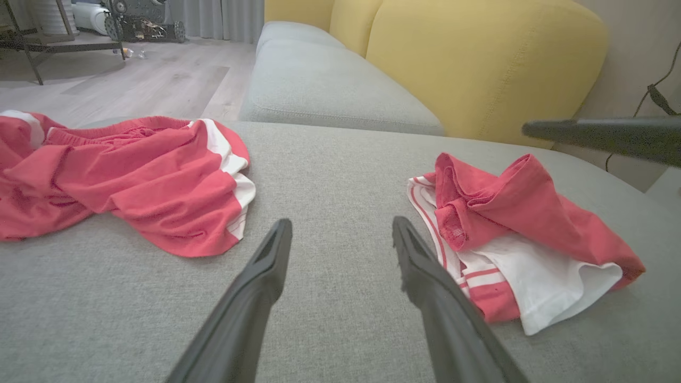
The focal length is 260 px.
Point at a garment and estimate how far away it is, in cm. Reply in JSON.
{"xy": [533, 256], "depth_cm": 24.5}
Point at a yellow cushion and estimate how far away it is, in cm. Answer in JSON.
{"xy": [495, 60], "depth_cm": 63.4}
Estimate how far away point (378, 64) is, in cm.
134.2
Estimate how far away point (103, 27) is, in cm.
229.0
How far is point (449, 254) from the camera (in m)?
0.245
